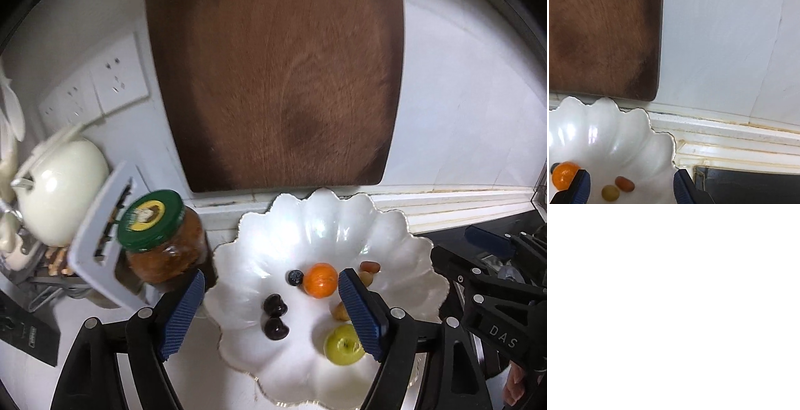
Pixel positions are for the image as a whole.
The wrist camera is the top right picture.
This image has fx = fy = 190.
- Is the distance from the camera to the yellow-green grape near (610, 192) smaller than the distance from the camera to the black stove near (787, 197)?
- yes
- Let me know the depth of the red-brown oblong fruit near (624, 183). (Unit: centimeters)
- Somewhere near 23.2 centimeters.
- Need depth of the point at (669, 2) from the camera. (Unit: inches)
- About 8.2 inches from the camera.
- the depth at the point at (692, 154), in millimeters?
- 312 millimeters from the camera.
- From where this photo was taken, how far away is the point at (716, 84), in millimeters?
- I'd say 276 millimeters.
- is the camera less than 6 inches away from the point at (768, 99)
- no
